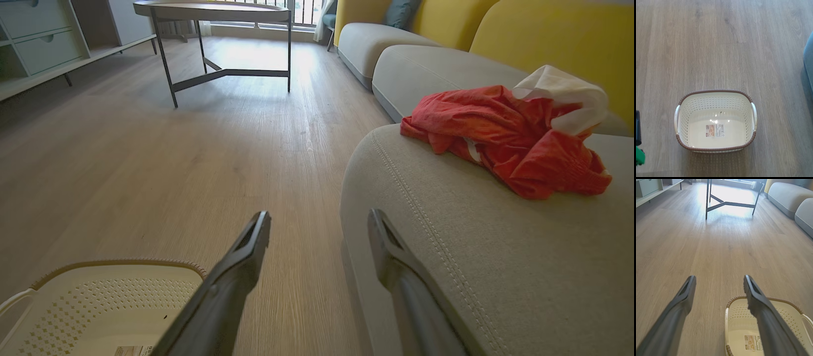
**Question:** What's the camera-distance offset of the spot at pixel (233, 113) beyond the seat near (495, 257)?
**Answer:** Around 107.4cm.

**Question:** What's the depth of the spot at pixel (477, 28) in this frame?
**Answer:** Around 150.5cm.

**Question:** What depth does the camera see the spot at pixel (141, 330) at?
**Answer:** Around 44.5cm.

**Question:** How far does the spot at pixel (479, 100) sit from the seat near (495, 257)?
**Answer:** Around 20.1cm.

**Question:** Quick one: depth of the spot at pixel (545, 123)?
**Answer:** Around 27.2cm.

